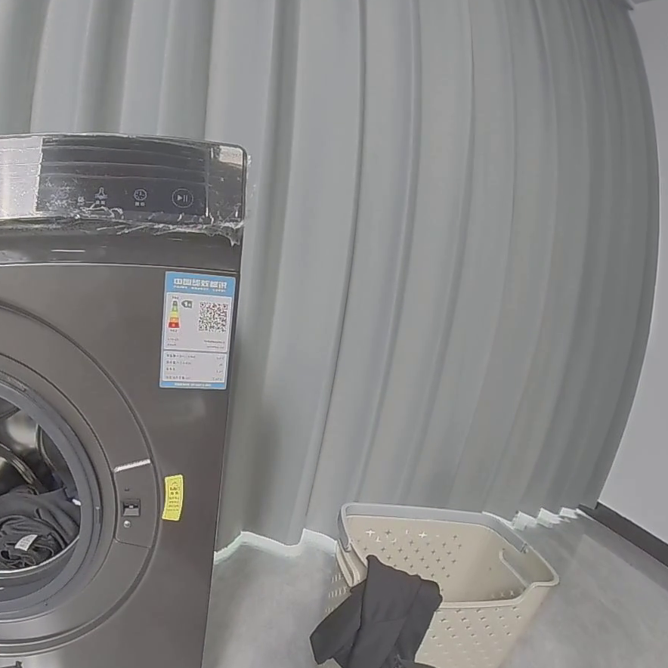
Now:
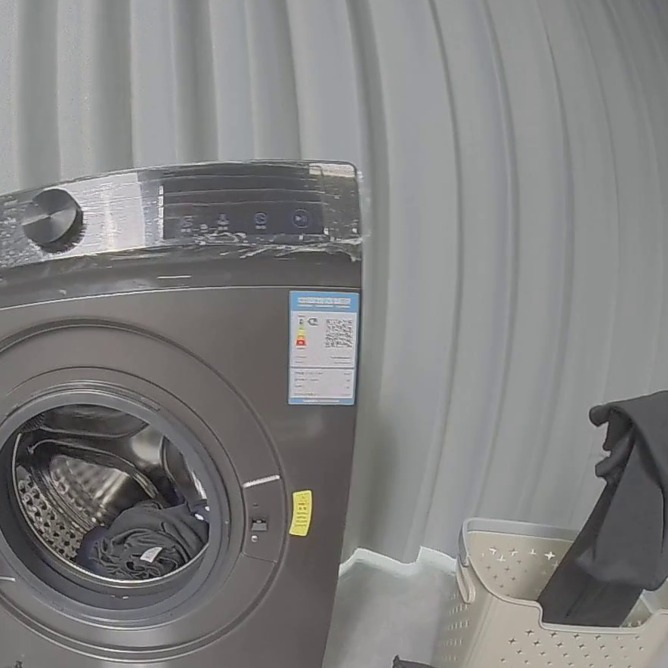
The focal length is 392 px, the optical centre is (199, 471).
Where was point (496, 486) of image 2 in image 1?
[375, 471]
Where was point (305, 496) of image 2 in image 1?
[177, 481]
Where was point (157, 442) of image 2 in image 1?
[32, 424]
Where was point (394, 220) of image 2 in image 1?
[290, 212]
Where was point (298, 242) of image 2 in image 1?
[177, 221]
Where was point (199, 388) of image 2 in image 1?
[67, 368]
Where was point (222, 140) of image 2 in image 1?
[125, 115]
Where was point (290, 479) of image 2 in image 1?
[161, 463]
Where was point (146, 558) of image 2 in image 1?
[21, 546]
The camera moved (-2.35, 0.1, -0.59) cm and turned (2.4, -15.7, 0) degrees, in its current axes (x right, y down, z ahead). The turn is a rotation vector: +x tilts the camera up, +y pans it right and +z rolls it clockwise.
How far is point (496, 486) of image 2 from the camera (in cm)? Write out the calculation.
In image 1: (375, 471)
Lens distortion: too large to triangulate
Depth by eye ≈ 100.8 cm
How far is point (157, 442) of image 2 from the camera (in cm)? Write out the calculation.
In image 1: (32, 424)
Lens distortion: too large to triangulate
Depth by eye ≈ 71.0 cm
